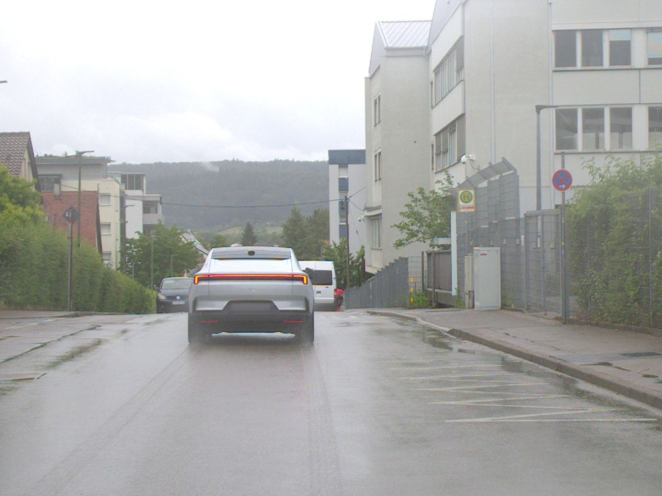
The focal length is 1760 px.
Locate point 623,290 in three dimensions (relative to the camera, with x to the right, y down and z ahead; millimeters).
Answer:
(4861, 693, 29308)

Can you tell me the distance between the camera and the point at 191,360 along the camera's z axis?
2334 centimetres

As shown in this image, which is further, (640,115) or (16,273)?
(640,115)

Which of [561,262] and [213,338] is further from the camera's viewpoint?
[561,262]

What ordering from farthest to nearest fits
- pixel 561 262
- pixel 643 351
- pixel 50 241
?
1. pixel 50 241
2. pixel 561 262
3. pixel 643 351

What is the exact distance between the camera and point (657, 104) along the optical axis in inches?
2833

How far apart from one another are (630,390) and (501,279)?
24.7 meters

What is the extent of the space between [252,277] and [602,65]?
53857mm

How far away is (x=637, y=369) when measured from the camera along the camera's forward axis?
20.2 m

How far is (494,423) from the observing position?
14.6 metres

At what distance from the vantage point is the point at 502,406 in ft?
53.4

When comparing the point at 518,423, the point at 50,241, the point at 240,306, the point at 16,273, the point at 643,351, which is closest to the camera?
the point at 518,423

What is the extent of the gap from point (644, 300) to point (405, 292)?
51705 mm

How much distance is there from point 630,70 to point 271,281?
4829cm

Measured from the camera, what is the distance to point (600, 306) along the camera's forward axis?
3149 cm

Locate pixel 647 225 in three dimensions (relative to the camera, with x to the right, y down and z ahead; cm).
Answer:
(492, -34, 2740)

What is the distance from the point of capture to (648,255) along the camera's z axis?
90.6 feet

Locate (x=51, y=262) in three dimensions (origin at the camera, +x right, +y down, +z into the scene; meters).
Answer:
(-8.56, 0.45, 53.93)

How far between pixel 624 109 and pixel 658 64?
2.28 m

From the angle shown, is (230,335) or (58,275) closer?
(230,335)

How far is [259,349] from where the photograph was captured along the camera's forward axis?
2625cm

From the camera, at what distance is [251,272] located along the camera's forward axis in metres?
26.6

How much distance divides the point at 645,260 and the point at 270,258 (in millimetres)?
5931
